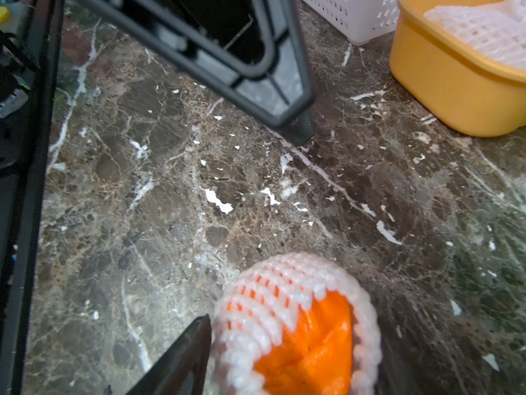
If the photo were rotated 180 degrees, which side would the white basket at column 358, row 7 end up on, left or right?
left
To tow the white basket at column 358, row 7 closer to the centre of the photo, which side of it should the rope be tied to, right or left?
left
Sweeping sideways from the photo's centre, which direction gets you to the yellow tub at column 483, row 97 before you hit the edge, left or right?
right
